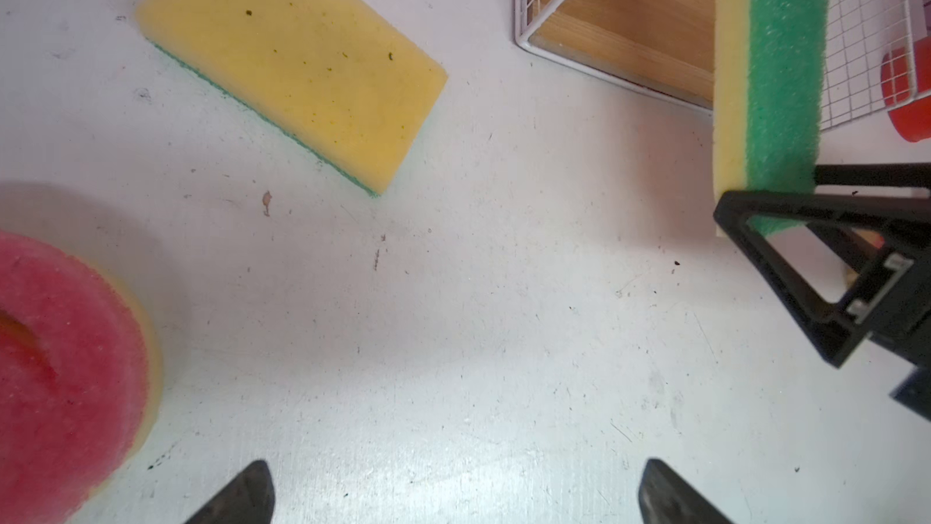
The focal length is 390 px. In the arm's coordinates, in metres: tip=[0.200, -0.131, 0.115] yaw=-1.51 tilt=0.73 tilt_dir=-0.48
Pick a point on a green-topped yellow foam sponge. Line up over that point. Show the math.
Green-topped yellow foam sponge: pixel (771, 0)
Going straight down, the gripper lands at: (364, 405)
Gap right in the picture ≈ 0.173 m
Gap up in the picture ≈ 0.182 m
Picture right, in the arm's axes = (cos(yaw), sin(yaw)) = (cos(-1.51), sin(-1.51)) = (0.061, -0.998)
Picture up, in the arm's axes = (-sin(yaw), cos(yaw)) = (0.998, 0.061)
Move = gap right × picture right + gap up × picture up = 0.173 × (0.061, -0.998) + 0.182 × (0.998, 0.061) = (0.192, -0.162) m
Target = tip + move = (0.200, -0.131) + (0.192, -0.162) = (0.392, -0.293) m
Distance to move = √(0.192² + (-0.162)²) = 0.251 m
Lined up to begin with (within 0.02 m)? 0.251 ≥ 0.02, so no
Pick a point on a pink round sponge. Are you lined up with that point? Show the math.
Pink round sponge: pixel (27, 360)
Going straight down, the gripper lands at: (364, 405)
Gap right in the picture ≈ -0.109 m
Gap up in the picture ≈ 0.027 m
Picture right, in the arm's axes = (cos(yaw), sin(yaw)) = (cos(-1.51), sin(-1.51)) = (0.061, -0.998)
Picture up, in the arm's axes = (-sin(yaw), cos(yaw)) = (0.998, 0.061)
Move = gap right × picture right + gap up × picture up = -0.109 × (0.061, -0.998) + 0.027 × (0.998, 0.061) = (0.020, 0.110) m
Target = tip + move = (0.200, -0.131) + (0.020, 0.110) = (0.220, -0.021) m
Distance to move = √(0.020² + 0.110²) = 0.112 m
Lined up (within 0.02 m)? 0.112 ≥ 0.02, so no
